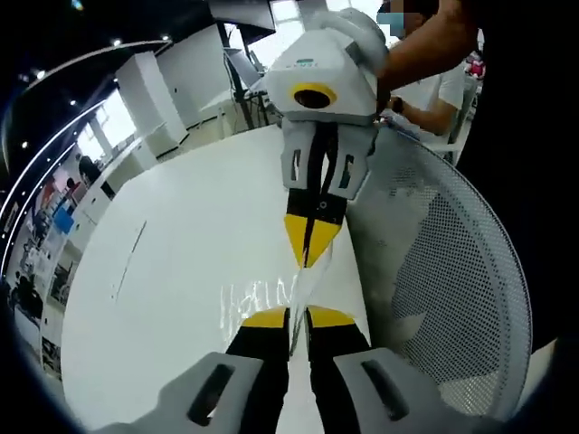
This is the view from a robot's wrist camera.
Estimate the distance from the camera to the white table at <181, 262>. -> 34.9 centimetres.
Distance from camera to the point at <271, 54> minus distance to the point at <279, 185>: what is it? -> It's 261.9 centimetres farther away.
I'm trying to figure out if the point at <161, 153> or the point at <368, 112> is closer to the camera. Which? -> The point at <368, 112>, by the look of it.
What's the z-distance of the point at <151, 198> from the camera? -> Maybe 58.4 centimetres.
